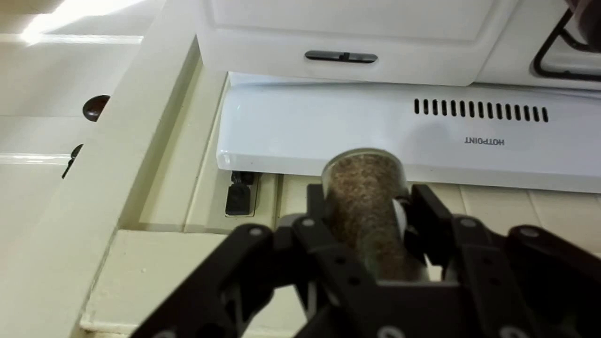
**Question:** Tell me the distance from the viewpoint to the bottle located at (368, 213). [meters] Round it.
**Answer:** ~0.15 metres.

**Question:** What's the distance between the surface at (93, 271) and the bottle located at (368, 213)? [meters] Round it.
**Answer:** ~0.32 metres.

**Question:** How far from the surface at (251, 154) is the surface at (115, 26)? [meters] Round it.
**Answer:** ~0.73 metres.

